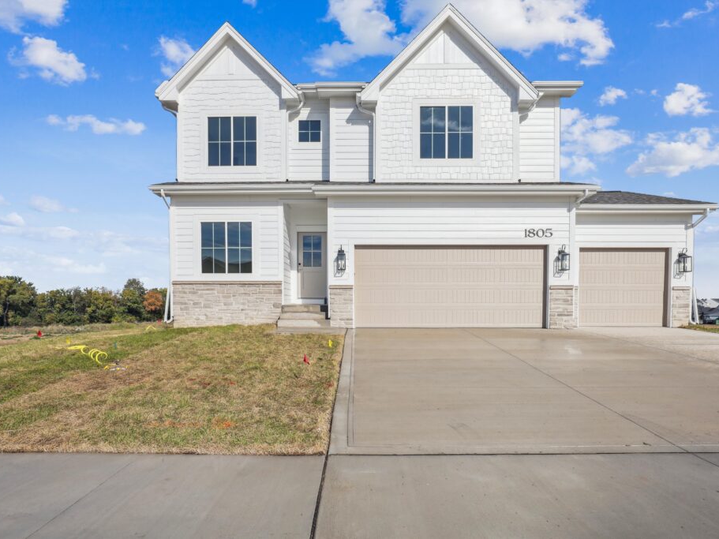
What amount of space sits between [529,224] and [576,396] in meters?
7.38

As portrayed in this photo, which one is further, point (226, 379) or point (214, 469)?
point (226, 379)

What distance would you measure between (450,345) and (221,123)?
992cm

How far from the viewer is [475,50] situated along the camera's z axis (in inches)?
505

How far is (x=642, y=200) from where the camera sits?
12956mm

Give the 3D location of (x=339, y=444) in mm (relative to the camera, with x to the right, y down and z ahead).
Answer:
(-193, 1734, 4033)

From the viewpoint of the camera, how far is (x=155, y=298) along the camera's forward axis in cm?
5345

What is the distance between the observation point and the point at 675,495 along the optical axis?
312 cm

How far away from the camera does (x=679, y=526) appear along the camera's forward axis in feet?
9.07

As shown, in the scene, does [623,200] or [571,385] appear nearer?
[571,385]

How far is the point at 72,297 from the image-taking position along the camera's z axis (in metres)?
42.9

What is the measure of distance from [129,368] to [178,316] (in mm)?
5716

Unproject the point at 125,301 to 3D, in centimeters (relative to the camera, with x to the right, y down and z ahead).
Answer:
(-2631, 365, 4657)

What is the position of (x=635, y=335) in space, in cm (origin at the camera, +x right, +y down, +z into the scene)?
(756, 179, 1095)

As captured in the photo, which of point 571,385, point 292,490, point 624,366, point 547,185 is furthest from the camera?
point 547,185

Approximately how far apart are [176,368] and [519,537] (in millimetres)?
6180

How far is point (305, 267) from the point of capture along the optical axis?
13634 millimetres

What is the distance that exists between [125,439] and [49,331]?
1144 centimetres

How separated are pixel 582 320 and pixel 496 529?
11.7 metres

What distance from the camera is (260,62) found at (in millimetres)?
12894

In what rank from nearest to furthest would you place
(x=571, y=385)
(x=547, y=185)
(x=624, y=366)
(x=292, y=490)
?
(x=292, y=490) → (x=571, y=385) → (x=624, y=366) → (x=547, y=185)

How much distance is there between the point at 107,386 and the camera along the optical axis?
606cm

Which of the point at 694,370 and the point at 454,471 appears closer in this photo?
the point at 454,471
